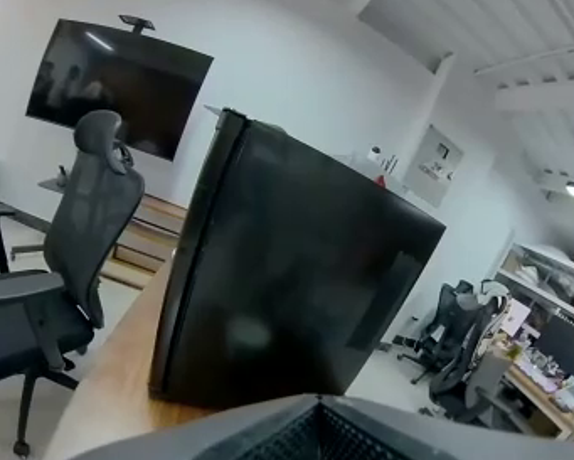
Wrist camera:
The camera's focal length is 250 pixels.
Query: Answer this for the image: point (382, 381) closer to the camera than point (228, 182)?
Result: No.
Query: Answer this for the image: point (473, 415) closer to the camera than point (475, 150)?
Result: Yes.
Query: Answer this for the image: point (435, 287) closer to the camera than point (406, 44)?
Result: No.
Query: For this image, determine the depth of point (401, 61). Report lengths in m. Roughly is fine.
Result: 1.9 m.
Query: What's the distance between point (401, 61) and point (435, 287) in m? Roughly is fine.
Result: 2.2 m.
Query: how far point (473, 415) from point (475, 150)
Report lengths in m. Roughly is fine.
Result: 2.2 m.
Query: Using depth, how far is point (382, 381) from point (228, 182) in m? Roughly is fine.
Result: 2.2 m.
